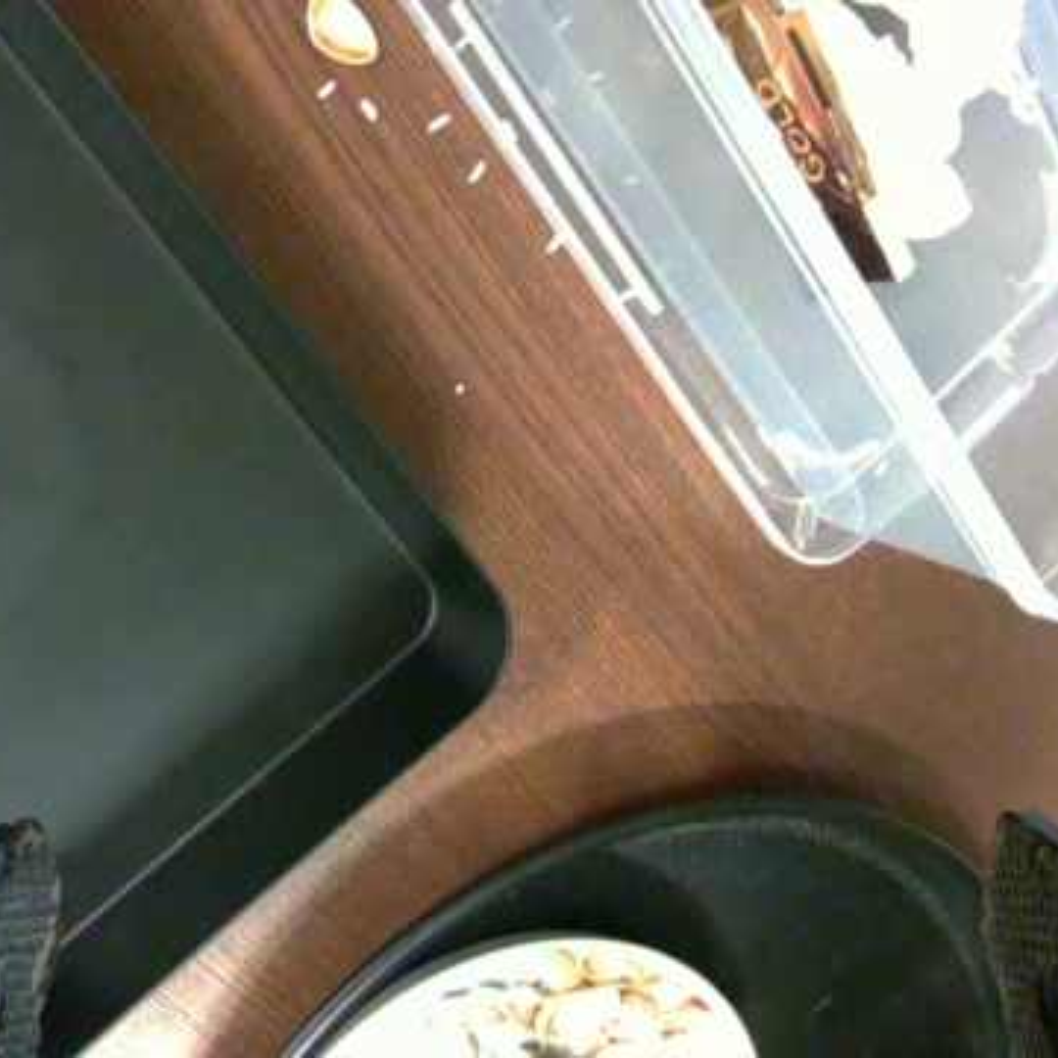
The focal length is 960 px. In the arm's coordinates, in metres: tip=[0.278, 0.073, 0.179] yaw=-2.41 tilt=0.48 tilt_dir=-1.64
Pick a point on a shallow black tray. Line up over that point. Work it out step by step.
Shallow black tray: at (27, 562)
Where the gripper would land: (292, 564)
Error right in the image: about -0.068 m
Error up in the image: about 0.003 m
Image right, in the arm's axes = (cos(yaw), sin(yaw)) = (cos(-2.41), sin(-2.41)) = (-0.744, -0.668)
Image up, in the arm's axes = (-sin(yaw), cos(yaw)) = (0.668, -0.744)
Move = error right * image right + error up * image up = -0.068 * (-0.744, -0.668) + 0.003 * (0.668, -0.744) = (0.053, 0.043) m
Target = tip + move = (0.278, 0.073) + (0.053, 0.043) = (0.331, 0.116) m
Length of the move = sqrt(0.053^2 + 0.043^2) = 0.068 m
Lined up before the move (within 0.02 m)? 0.068 >= 0.02, so no
